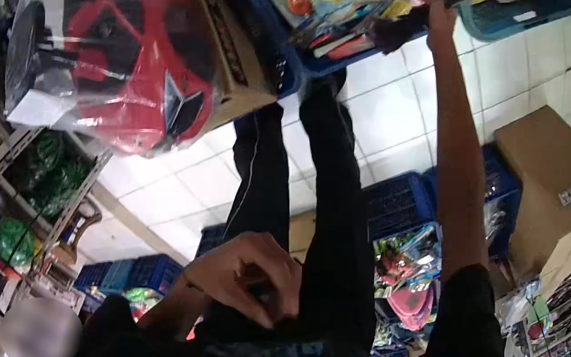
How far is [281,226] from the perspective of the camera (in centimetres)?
60.8

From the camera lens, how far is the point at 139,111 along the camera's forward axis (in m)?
0.366

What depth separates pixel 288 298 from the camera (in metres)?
0.201

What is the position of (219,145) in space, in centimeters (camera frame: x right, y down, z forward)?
(-31.0, -15.3, 127.8)

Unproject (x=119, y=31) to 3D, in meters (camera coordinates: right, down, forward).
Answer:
(-0.250, -0.214, 0.321)

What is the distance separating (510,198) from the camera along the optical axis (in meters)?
1.113

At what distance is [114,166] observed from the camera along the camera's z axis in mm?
1546

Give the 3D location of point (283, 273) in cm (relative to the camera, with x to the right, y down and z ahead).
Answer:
(-0.1, 7.3, 20.7)

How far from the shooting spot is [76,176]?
40.26 inches

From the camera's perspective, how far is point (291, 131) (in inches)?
49.73

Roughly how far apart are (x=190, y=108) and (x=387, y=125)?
934 mm

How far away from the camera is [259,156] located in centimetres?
67.2

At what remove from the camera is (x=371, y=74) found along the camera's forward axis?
3.161 ft

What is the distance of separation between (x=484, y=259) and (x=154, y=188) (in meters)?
1.626

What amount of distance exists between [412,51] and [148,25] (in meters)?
0.960
